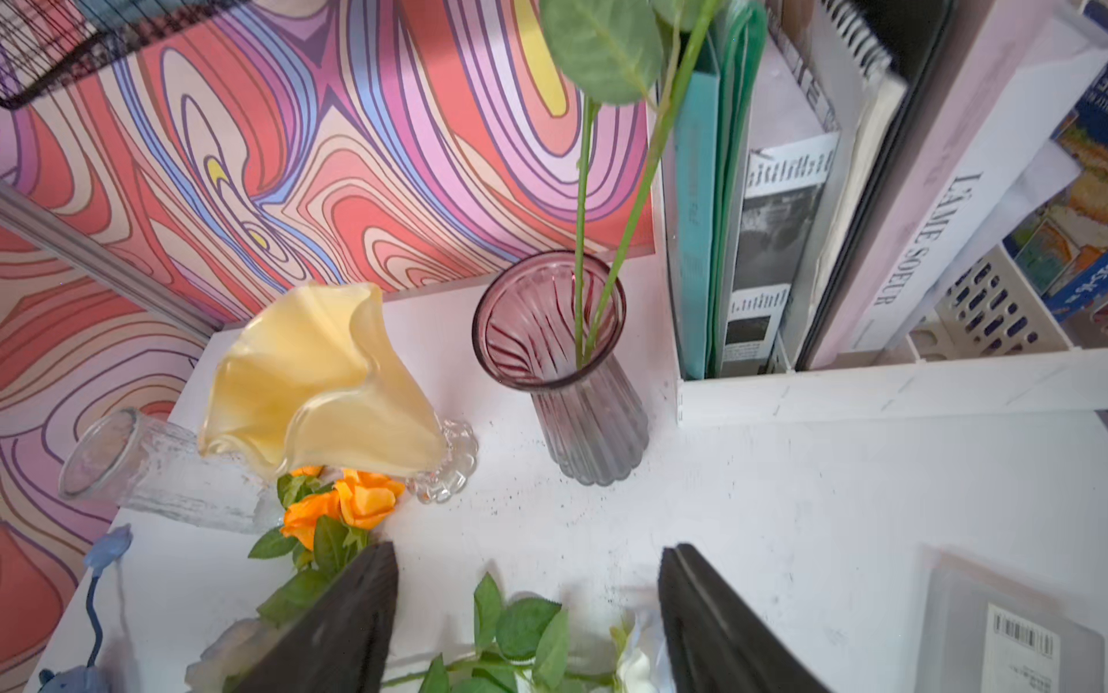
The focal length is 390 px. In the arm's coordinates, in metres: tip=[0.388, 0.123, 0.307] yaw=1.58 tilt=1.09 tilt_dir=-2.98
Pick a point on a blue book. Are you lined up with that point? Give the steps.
Blue book: at (694, 128)
Going straight down, the gripper lands at: (634, 616)
Gap right in the picture: about 0.068 m
Gap up in the picture: about 0.147 m
Picture right, in the arm's axes = (cos(yaw), sin(yaw)) = (cos(1.58), sin(1.58)) = (-0.009, 1.000)
Picture up, in the arm's axes = (-sin(yaw), cos(yaw)) = (-1.000, -0.009)
Move = gap right * picture right + gap up * picture up = 0.068 * (-0.009, 1.000) + 0.147 * (-1.000, -0.009) = (-0.148, 0.067) m
Goal = tip + move = (0.388, 0.123) + (-0.148, 0.067) = (0.240, 0.190) m
Length of the move = sqrt((-0.148)^2 + 0.067^2) = 0.162 m
Lined up (within 0.02 m)? 0.162 >= 0.02, so no
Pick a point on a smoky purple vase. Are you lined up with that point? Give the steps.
Smoky purple vase: at (590, 412)
Going straight down, the gripper lands at: (634, 616)
Gap right in the picture: about -0.006 m
Gap up in the picture: about 0.115 m
Picture right, in the arm's axes = (cos(yaw), sin(yaw)) = (cos(1.58), sin(1.58)) = (-0.009, 1.000)
Picture up, in the arm's axes = (-sin(yaw), cos(yaw)) = (-1.000, -0.009)
Move = gap right * picture right + gap up * picture up = -0.006 * (-0.009, 1.000) + 0.115 * (-1.000, -0.009) = (-0.115, -0.007) m
Goal = tip + move = (0.388, 0.123) + (-0.115, -0.007) = (0.273, 0.116) m
Length of the move = sqrt((-0.115)^2 + (-0.007)^2) = 0.115 m
Lined up (within 0.02 m)? 0.115 >= 0.02, so no
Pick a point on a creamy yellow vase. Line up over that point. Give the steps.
Creamy yellow vase: at (317, 414)
Going straight down, the gripper lands at: (634, 616)
Gap right in the picture: about -0.167 m
Gap up in the picture: about 0.094 m
Picture right, in the arm's axes = (cos(yaw), sin(yaw)) = (cos(1.58), sin(1.58)) = (-0.009, 1.000)
Picture up, in the arm's axes = (-sin(yaw), cos(yaw)) = (-1.000, -0.009)
Move = gap right * picture right + gap up * picture up = -0.167 * (-0.009, 1.000) + 0.094 * (-1.000, -0.009) = (-0.092, -0.168) m
Goal = tip + move = (0.388, 0.123) + (-0.092, -0.168) = (0.296, -0.045) m
Length of the move = sqrt((-0.092)^2 + (-0.168)^2) = 0.192 m
Lined up already (within 0.02 m)? 0.192 >= 0.02, so no
